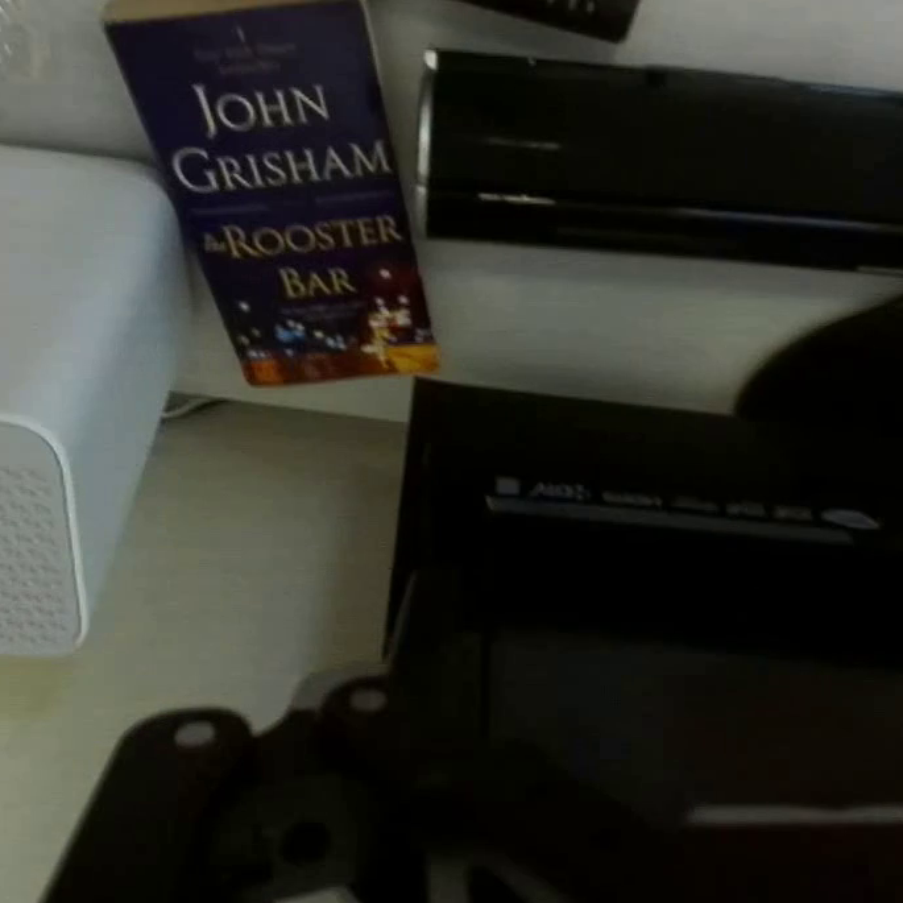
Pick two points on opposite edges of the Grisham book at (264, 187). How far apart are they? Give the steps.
Real size ≈ 10.3 cm
Opposite edges: (176, 206), (395, 160)
Size in pixels = √((395 − 176)² + (206 − 160)²) = 224 px
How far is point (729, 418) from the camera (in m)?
0.526
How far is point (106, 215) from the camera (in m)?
0.410
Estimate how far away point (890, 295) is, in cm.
51.5
